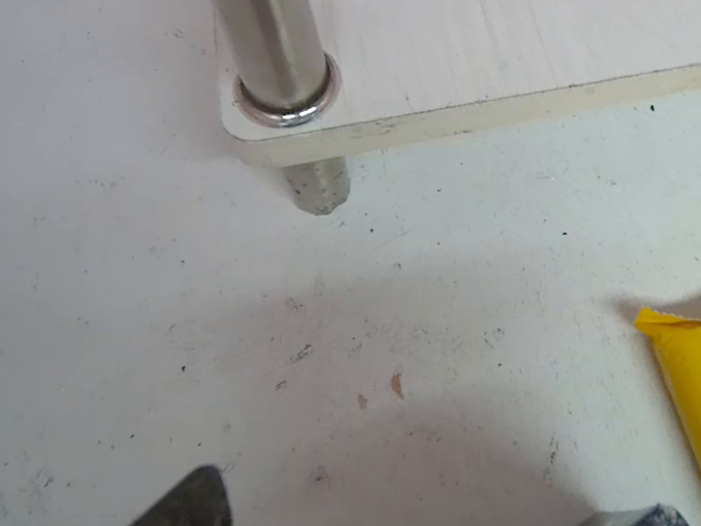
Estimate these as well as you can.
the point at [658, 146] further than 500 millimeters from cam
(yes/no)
No
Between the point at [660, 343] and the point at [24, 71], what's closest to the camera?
point at [660, 343]
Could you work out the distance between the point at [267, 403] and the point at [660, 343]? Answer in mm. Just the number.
138
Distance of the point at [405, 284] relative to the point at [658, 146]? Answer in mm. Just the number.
125
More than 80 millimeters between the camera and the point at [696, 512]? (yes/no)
Yes
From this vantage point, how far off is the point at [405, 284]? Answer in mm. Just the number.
245
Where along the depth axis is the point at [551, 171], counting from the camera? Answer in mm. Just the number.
253
